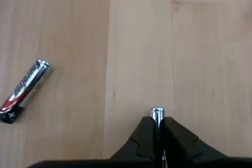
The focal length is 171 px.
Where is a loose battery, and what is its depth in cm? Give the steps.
Position in the image: (22, 91)
Edge pixels: (1, 122), (46, 61)
Size in the image = sqrt((46 - 1)**2 + (122 - 61)**2) = 76 px
Physical size ~ 4.1 cm
Distance = focal length * physical size / size in the image = 171 * 4.1 / 76 = 9.2 cm
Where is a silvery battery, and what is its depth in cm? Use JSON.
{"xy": [157, 113], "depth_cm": 9.9}
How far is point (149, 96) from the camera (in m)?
0.103
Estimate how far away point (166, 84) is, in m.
0.105
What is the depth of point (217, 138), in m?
0.102
